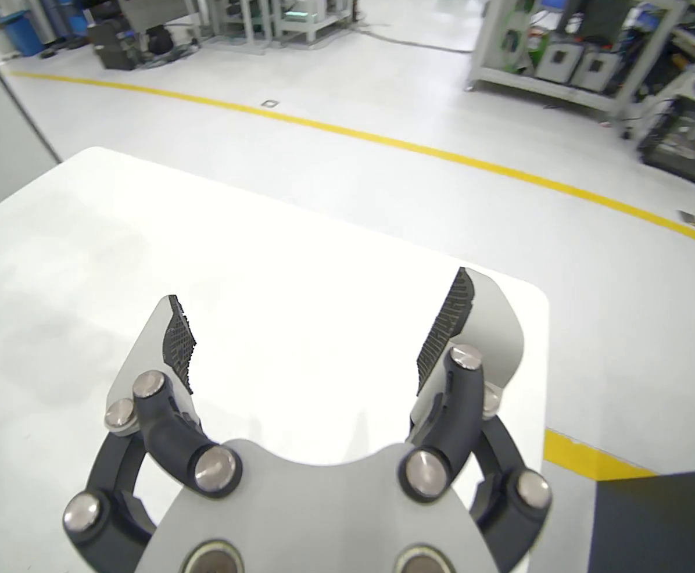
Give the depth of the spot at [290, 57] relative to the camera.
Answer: 2850 millimeters from the camera.
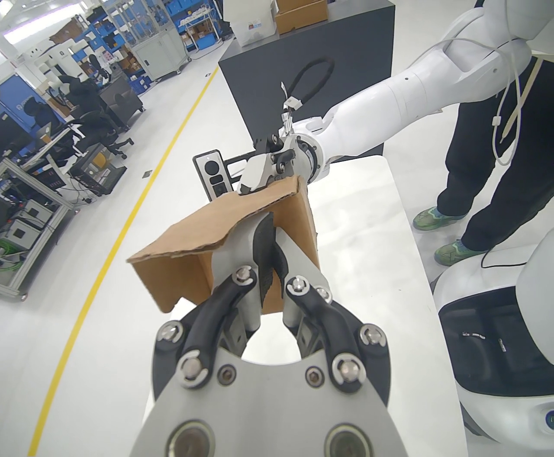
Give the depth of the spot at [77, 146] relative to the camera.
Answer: 2555 millimeters from the camera.
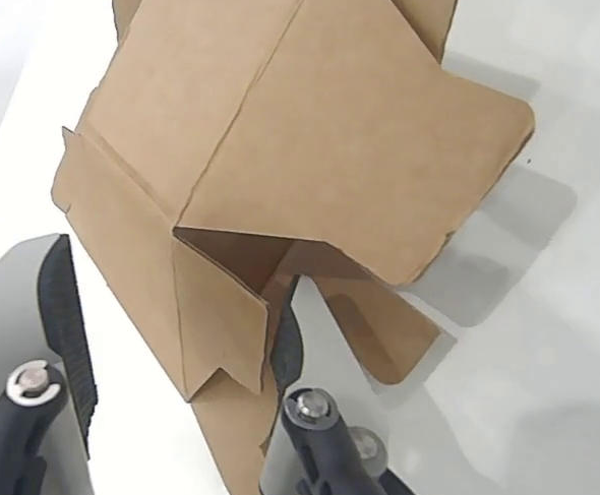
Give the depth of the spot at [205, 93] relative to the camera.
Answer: 133 millimeters from the camera.
